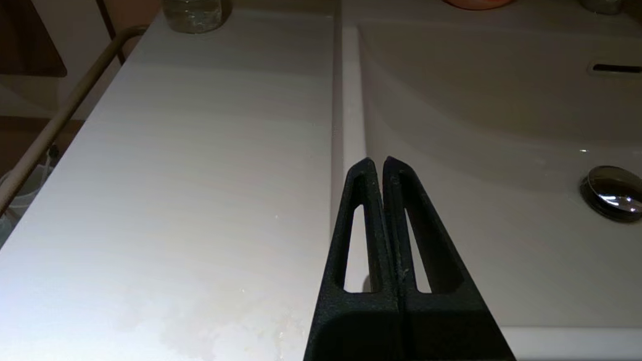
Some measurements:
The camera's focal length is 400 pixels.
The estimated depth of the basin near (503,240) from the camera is 14.5 inches.
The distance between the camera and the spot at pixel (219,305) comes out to 9.9 inches.
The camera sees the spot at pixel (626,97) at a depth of 17.2 inches.
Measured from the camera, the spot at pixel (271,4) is 20.8 inches away.
